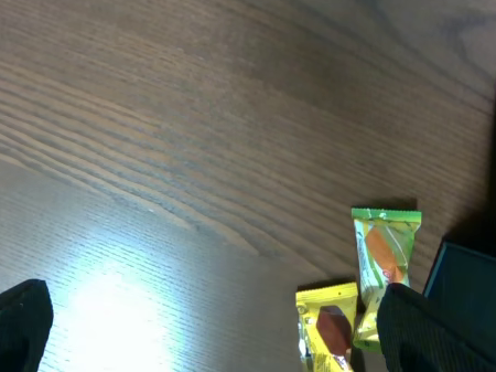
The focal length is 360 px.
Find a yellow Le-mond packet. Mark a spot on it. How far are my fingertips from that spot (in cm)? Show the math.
Where the fingertips would meet: at (208, 300), depth ~ 9.5 cm
Yellow Le-mond packet: at (325, 305), depth ~ 31.0 cm
Forward = object depth - fingertip depth = 31.0 - 9.5 = 21.5 cm
Right of the fingertips ~ 10.0 cm
Down from the fingertips ~ 8.0 cm
Straight-line distance = sqrt(forward**2 + right**2 + down**2) = sqrt(21.5**2 + 10.0**2 + 8.0**2) = 25.0 cm
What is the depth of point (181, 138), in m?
0.317
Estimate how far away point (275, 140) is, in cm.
31.9
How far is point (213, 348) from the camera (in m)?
0.324
